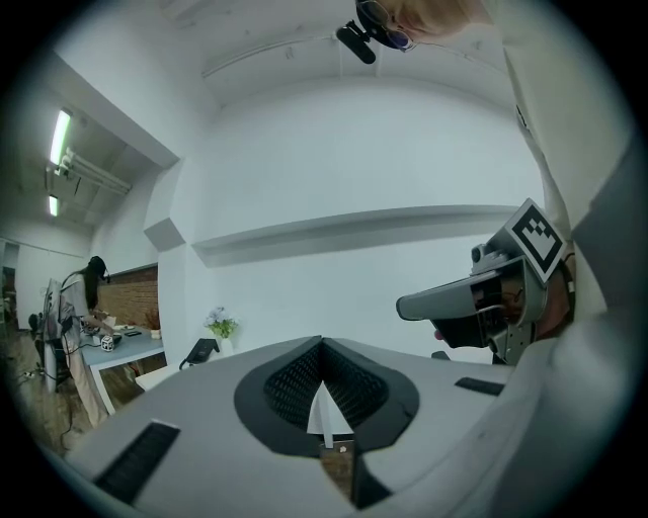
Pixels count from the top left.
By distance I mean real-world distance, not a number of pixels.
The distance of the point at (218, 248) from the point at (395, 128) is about 143.9 cm.
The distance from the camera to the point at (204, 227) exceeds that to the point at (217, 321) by 13.1 cm.
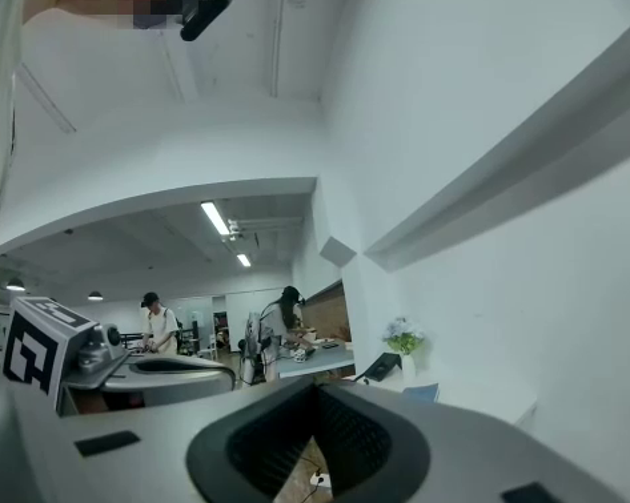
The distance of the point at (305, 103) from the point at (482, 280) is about 200.8 cm.
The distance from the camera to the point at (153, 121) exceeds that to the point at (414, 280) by 47.4 cm.
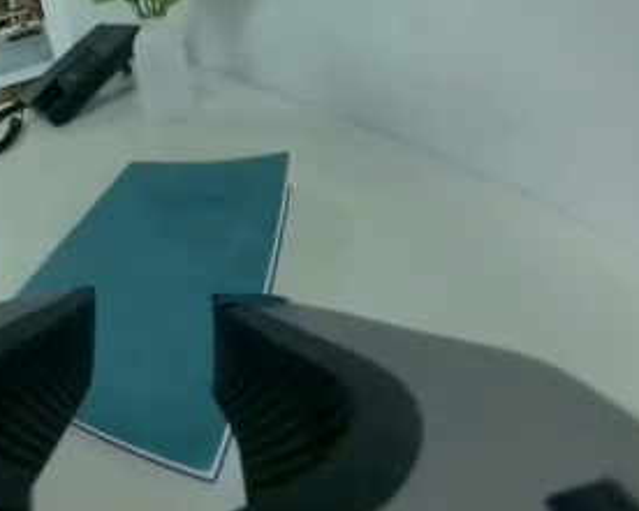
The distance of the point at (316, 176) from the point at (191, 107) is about 18.5 cm.
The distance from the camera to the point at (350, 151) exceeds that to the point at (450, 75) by 5.9 cm.
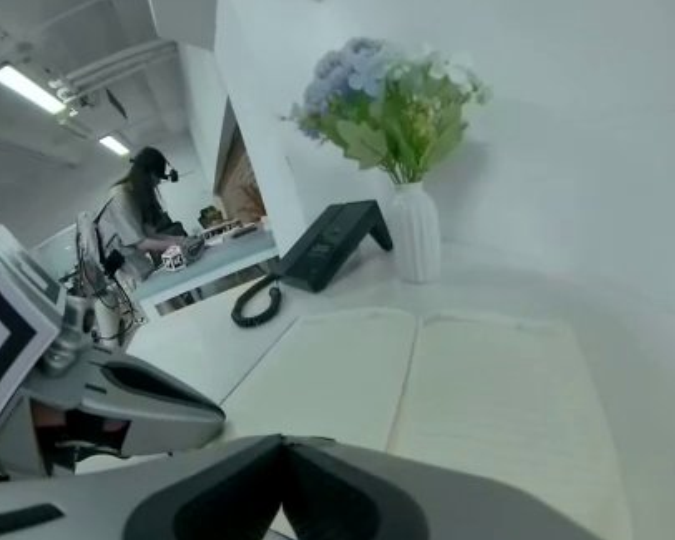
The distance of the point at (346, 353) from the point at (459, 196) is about 33.7 cm.
